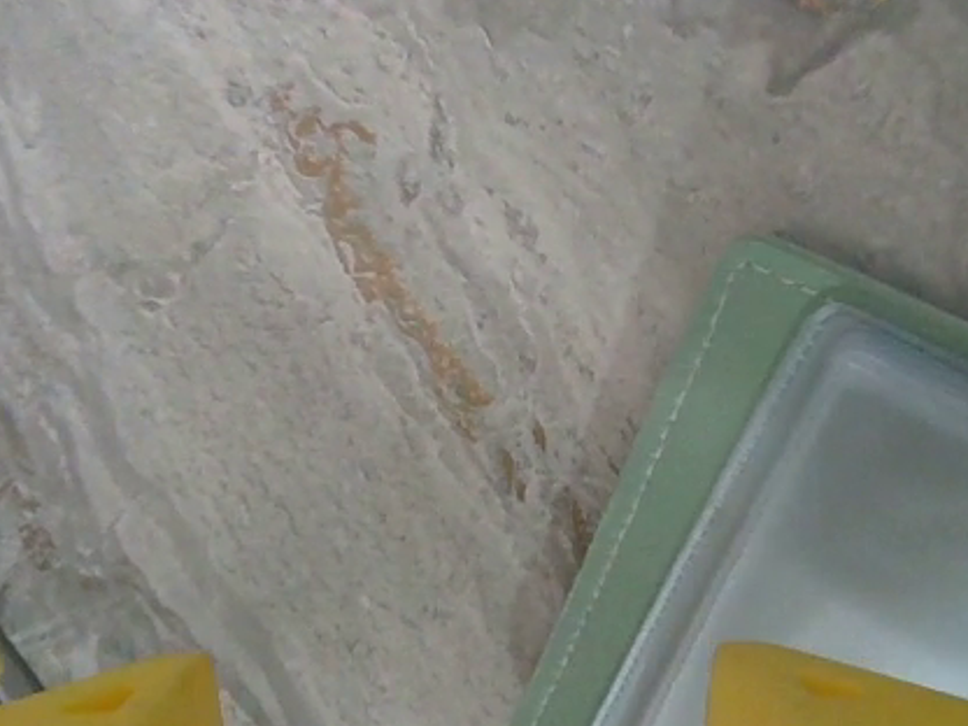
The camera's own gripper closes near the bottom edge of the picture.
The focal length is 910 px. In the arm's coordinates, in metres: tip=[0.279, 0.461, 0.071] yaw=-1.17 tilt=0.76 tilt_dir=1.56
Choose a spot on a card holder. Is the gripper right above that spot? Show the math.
Card holder: pixel (641, 531)
Spot straight below the gripper: (667, 561)
Gap right in the image ≈ -0.004 m
Gap up in the image ≈ 0.003 m
Image right, in the arm's axes = (cos(yaw), sin(yaw)) = (cos(-1.17), sin(-1.17)) = (0.390, -0.921)
Image up, in the arm's axes = (-sin(yaw), cos(yaw)) = (0.921, 0.390)
Move = gap right × image right + gap up × image up = -0.004 × (0.390, -0.921) + 0.003 × (0.921, 0.390) = (0.001, 0.005) m
Target = tip + move = (0.279, 0.461) + (0.001, 0.005) = (0.280, 0.466) m
Length of the move = √(0.001² + 0.005²) = 0.005 m
Lined up (within 0.02 m)? 0.005 < 0.02, so yes
